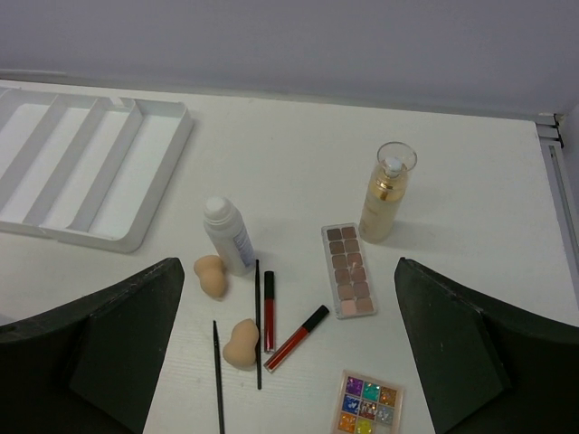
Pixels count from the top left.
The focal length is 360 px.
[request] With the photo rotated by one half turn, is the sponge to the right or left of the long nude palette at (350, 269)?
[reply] right
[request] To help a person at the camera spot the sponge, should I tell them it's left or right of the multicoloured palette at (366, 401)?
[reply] left
